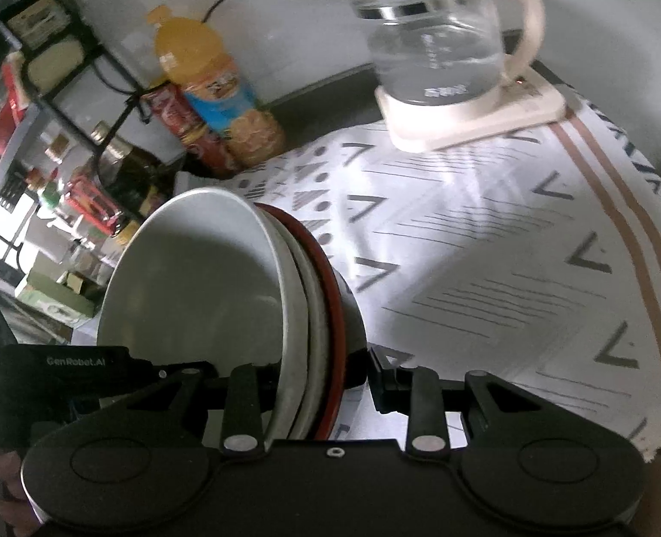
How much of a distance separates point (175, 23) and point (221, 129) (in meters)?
0.163

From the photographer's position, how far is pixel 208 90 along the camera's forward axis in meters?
0.324

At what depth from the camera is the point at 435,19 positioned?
0.200 metres

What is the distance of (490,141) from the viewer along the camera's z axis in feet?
0.961

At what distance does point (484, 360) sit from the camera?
8.21 inches

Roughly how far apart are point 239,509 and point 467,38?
1.084ft

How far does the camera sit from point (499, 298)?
22.3cm

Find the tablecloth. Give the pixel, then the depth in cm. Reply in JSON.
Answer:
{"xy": [498, 257], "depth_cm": 23.7}

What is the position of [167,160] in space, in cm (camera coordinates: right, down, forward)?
(-27.6, -18.5, 46.9)

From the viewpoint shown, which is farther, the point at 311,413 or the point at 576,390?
the point at 576,390

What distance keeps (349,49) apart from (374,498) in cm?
48.0

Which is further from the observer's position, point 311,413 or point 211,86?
point 211,86

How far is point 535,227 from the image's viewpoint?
234 mm

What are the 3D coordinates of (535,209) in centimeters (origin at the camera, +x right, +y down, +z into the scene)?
(18.4, -5.4, 24.0)

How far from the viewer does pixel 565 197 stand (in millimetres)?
232

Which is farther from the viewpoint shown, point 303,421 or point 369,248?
point 369,248

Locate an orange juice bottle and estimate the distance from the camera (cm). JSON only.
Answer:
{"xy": [215, 90], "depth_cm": 32.7}

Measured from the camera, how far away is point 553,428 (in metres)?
0.051

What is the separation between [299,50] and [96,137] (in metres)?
0.314
